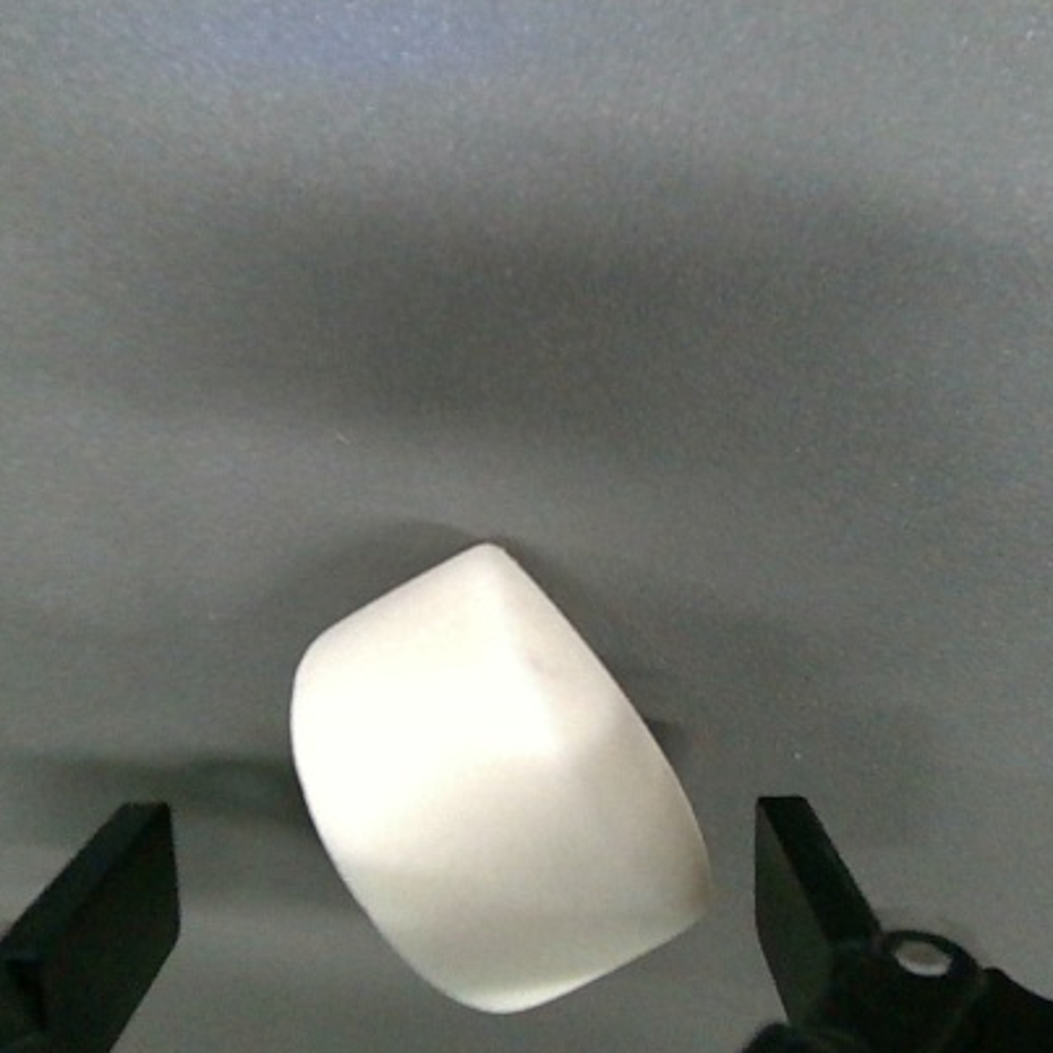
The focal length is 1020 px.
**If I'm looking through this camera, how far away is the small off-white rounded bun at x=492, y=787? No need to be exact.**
Looks like 5 inches.

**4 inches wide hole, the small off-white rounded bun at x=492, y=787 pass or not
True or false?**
True

